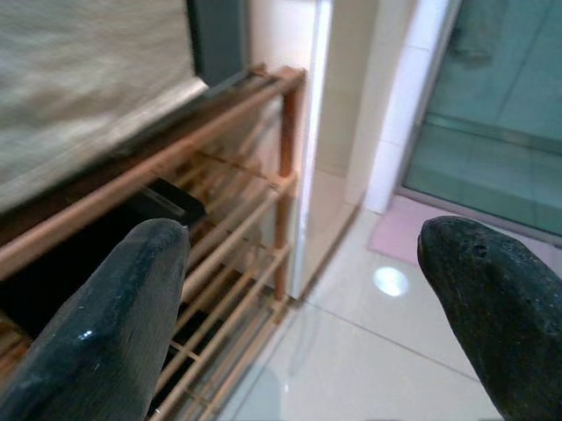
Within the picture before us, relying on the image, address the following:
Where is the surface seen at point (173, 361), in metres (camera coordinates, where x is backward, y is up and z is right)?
(-0.541, -0.239, -0.164)

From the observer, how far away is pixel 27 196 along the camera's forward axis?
24.3 centimetres

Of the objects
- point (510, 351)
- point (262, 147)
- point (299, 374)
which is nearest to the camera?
point (510, 351)

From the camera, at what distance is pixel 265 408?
2.501 feet

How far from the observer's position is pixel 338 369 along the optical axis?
82.9 centimetres

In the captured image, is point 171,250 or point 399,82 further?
point 399,82

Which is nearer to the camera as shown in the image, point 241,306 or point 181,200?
point 181,200

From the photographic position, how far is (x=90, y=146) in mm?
266

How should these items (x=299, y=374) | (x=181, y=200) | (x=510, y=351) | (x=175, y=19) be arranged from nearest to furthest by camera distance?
(x=510, y=351) < (x=175, y=19) < (x=181, y=200) < (x=299, y=374)

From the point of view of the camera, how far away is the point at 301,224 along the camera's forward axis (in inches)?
28.67

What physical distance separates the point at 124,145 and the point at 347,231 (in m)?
0.925

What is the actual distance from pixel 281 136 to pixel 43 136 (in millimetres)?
397

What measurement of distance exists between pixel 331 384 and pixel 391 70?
2.538 feet

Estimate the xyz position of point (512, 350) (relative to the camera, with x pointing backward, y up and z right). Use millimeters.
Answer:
(-66, -27, 44)

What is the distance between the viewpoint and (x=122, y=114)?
280 mm

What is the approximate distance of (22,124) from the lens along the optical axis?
8.66 inches

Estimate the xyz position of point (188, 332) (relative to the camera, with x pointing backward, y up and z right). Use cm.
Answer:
(-60.8, -21.9, -15.8)

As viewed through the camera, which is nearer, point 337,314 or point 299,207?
point 299,207

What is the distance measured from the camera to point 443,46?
101.8 cm

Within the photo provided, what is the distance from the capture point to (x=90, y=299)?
6.1 centimetres

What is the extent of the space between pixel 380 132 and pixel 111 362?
1.071m

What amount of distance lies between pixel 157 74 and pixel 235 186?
337 mm

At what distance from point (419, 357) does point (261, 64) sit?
0.757 meters
